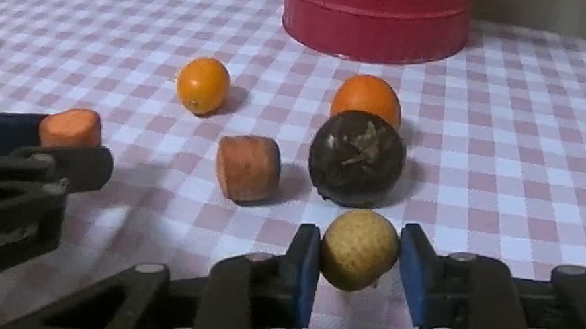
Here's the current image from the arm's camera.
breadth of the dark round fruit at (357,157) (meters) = 0.041
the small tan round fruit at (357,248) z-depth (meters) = 0.134
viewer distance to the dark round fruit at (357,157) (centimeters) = 21.2
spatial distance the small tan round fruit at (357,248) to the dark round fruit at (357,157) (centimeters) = 8.1
